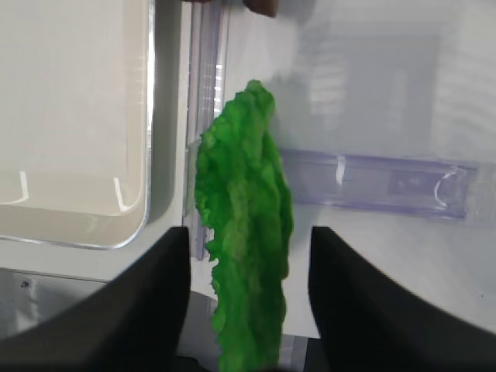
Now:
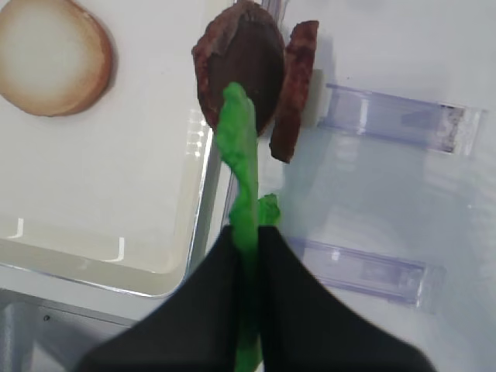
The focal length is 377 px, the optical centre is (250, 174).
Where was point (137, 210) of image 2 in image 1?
[68, 133]
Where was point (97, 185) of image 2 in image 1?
[5, 104]
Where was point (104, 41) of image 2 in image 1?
out of view
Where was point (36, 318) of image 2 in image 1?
[12, 285]
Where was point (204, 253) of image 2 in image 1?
[172, 183]
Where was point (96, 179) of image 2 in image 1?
[2, 95]
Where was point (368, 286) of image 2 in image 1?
[399, 203]
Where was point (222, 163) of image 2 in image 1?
[178, 51]
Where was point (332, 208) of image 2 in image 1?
[343, 98]
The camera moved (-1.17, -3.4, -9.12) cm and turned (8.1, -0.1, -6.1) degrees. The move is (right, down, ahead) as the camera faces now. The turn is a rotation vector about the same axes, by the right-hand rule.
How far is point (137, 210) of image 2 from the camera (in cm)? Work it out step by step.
Same point in image 1: (68, 133)
Lens distortion: small
With the camera's turn undone = (68, 133) rotated by (-8.1, 0.1, 6.1) degrees = (73, 168)
Disparity in x = 73 − 137 = -64 px
Pixels from centre = 73 − 250 = -177 px
Depth = (focal length × move right − pixels from centre × move ahead) / disparity = (377 × (-1.17) − (-177) × (-9.12)) / (-64) = (-441.09 − 1614.24) / (-64) = -2055.33 / (-64) = 32.1 cm
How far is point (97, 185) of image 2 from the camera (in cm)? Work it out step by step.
Same point in image 1: (5, 104)
Lens distortion: small
With the camera's turn undone = (5, 104) rotated by (-8.1, 0.1, 6.1) degrees = (17, 133)
Disparity in x = 17 − 97 = -80 px
Pixels from centre = 17 − 250 = -233 px
Depth = (focal length × move right − pixels from centre × move ahead) / disparity = (377 × (-1.17) − (-233) × (-9.12)) / (-80) = (-441.09 − 2124.96) / (-80) = -2566.05 / (-80) = 32.1 cm
